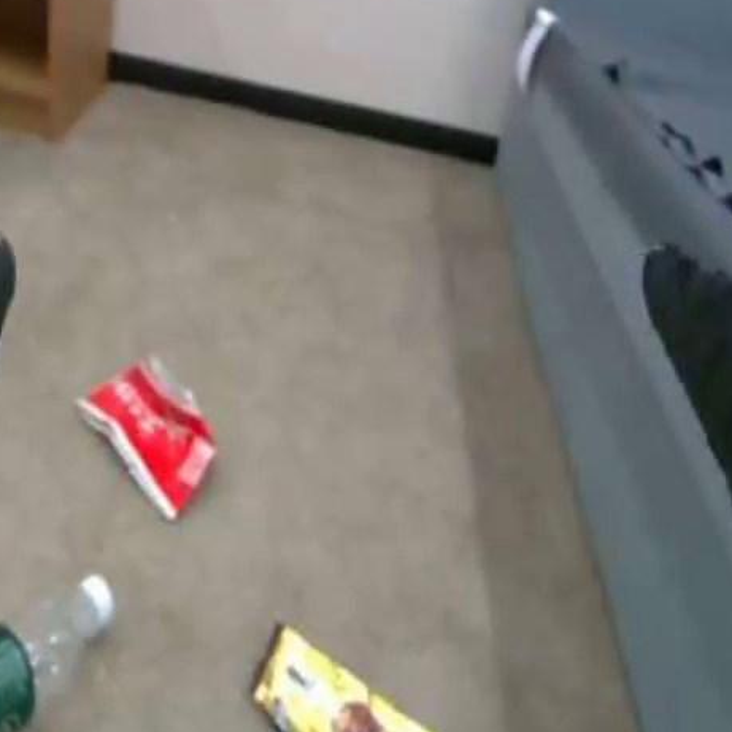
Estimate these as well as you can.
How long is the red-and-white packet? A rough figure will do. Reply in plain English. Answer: It's about 15 cm long.
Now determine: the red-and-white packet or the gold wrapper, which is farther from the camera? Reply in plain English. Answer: The red-and-white packet, it's more distant.
